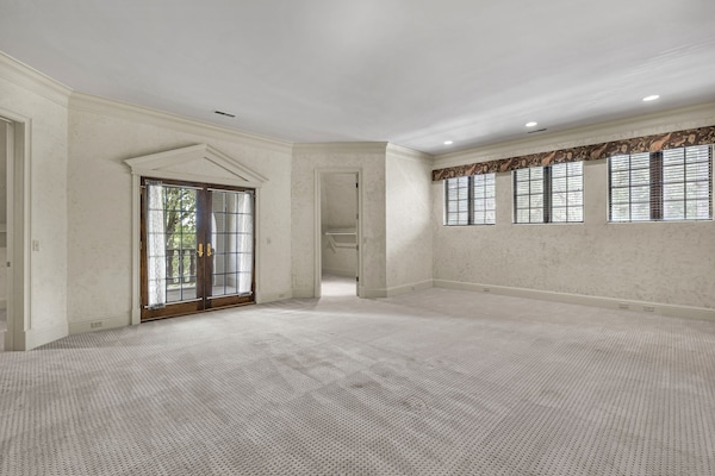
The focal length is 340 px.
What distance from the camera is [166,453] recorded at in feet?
6.43

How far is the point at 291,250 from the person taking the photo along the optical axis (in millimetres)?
6553

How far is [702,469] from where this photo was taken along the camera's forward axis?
5.94 ft

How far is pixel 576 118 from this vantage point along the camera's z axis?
524cm

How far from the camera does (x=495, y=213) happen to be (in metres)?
6.97

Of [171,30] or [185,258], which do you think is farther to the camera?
[185,258]

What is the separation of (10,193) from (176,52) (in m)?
2.44

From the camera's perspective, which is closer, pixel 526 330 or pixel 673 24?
pixel 673 24

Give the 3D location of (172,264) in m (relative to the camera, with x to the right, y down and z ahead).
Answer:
(-2.78, 0.40, 5.06)

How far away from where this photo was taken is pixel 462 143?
6722 mm

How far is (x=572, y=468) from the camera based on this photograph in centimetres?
183

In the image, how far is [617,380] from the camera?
2901mm

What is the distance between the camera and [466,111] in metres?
4.88

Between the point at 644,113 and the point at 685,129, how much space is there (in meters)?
0.56

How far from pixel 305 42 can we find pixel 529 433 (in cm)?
351

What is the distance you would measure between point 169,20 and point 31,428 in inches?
122

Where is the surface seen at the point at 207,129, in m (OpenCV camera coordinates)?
(-2.39, -1.74, 5.37)

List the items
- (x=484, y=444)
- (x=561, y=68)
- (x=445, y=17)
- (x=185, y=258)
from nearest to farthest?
(x=484, y=444) → (x=445, y=17) → (x=561, y=68) → (x=185, y=258)

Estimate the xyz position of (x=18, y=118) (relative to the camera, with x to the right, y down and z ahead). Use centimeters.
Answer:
(-358, -126, 354)

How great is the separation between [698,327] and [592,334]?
5.13 ft

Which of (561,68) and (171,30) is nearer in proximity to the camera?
(171,30)

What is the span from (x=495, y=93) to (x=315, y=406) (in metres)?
4.08

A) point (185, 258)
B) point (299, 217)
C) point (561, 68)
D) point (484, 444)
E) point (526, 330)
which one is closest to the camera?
point (484, 444)
